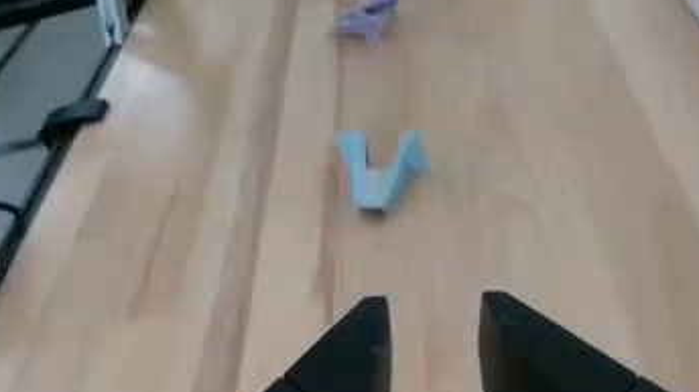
In camera coordinates, the pale blue staple remover near (380, 177) has a depth of 381 mm.
Relative to the camera, the point at (651, 179) sits at a depth of 344 mm.
In terms of distance to the camera, between the point at (474, 175) and the point at (561, 313) the larger belongs to the point at (474, 175).
Along the camera's viewing axis, the point at (523, 19) is 489 mm out.
Between the point at (523, 19) and the pale blue staple remover near (380, 177), the distance is 198 mm.
From the point at (474, 175) to the point at (498, 315) it is 296 mm.
A straight line from the point at (561, 313) to the point at (25, 388) would be 288 mm long.
The photo places the point at (498, 315) at a depth of 93 mm.
